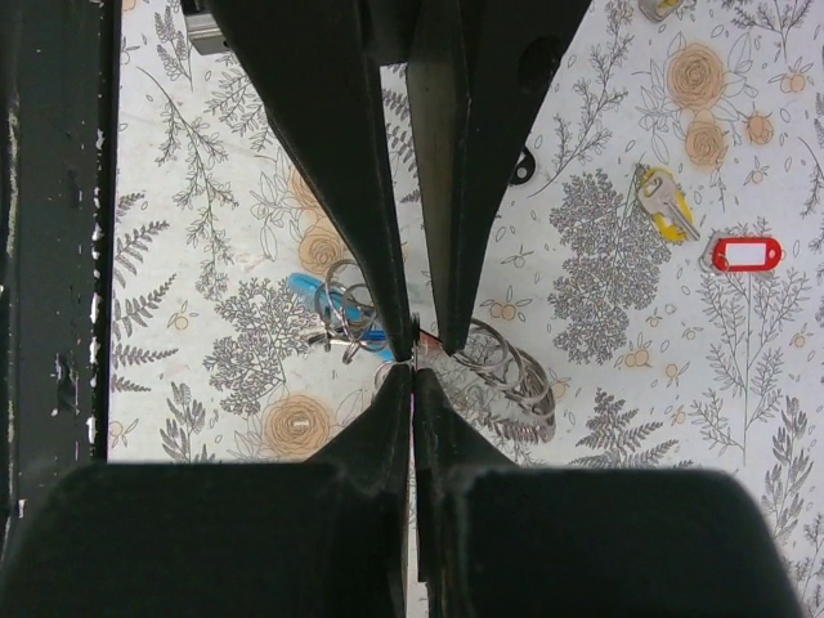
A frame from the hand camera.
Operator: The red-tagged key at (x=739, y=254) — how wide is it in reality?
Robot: 0.022 meters
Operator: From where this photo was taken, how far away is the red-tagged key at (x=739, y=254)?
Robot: 0.325 meters
